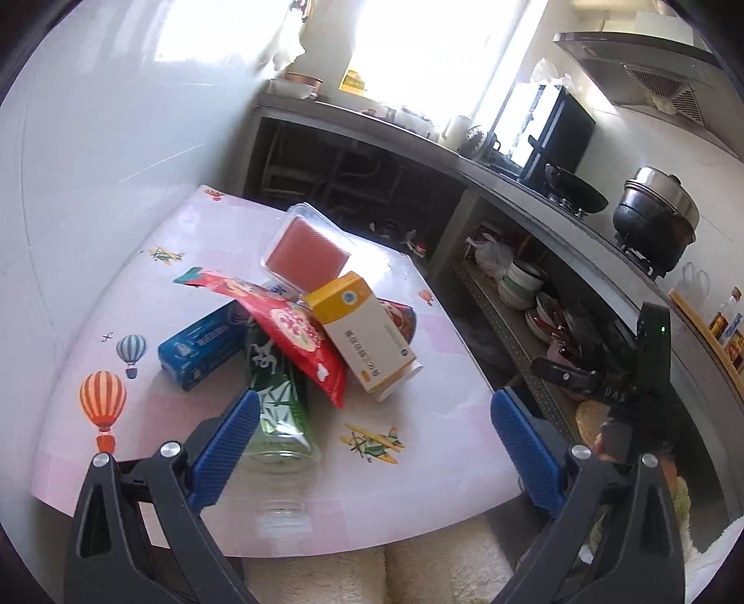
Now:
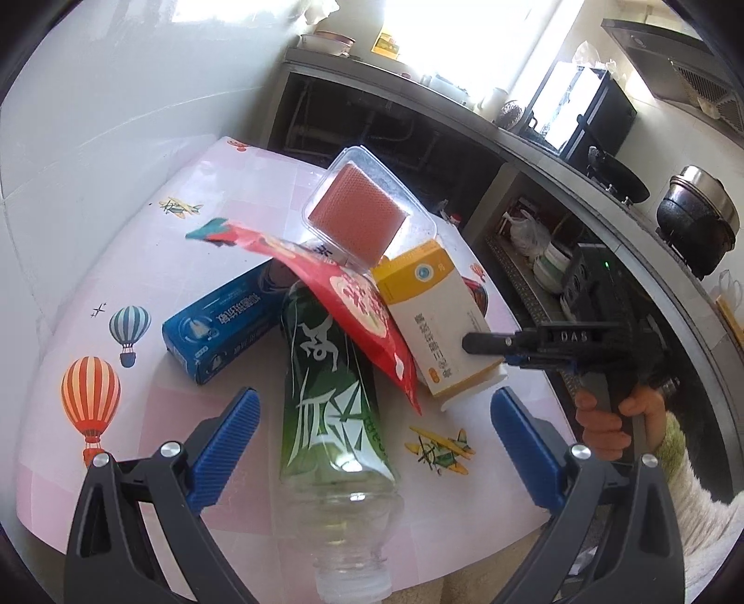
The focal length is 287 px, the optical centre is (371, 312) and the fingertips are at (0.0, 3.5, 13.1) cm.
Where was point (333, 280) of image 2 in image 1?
[274, 312]
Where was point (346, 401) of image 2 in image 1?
[279, 393]
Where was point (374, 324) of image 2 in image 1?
[303, 341]
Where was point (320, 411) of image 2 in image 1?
[261, 400]
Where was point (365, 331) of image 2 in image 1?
[294, 347]
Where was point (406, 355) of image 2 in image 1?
[335, 362]
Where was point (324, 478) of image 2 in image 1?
[260, 441]
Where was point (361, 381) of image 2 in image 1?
[292, 381]
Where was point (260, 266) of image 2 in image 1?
[228, 304]
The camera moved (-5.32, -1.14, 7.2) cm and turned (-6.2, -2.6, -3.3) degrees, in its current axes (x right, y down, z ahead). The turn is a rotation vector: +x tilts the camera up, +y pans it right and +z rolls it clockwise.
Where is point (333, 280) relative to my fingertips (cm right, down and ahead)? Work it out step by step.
Match in image 1: (274, 312)
Lens distortion: too large to triangulate
Estimated depth ≈ 17.9 cm
Right of the camera = (x − centre x) × depth / focal length = (333 − 371) × 17.9 / 287 = -2.4 cm
Down from the camera = (y − centre y) × depth / focal length = (280 − 312) × 17.9 / 287 = -2.0 cm
From the fingertips = (right, down, depth) − fingertips = (-2.4, -2.0, 17.9) − (0.0, 3.5, 13.1) = (-2.4, -5.5, 4.8) cm
Is that point where the fingertips would close? no
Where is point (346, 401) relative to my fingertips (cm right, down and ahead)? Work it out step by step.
Match in image 1: (279, 393)
Lens distortion: too large to triangulate
Estimated depth ≈ 14.9 cm
Right of the camera ≈ -1.4 cm
Down from the camera ≈ 4.8 cm
From the fingertips = (right, down, depth) − fingertips = (-1.4, 4.8, 14.9) − (0.0, 3.5, 13.1) = (-1.4, 1.3, 1.8) cm
Is that point where the fingertips would close? maybe
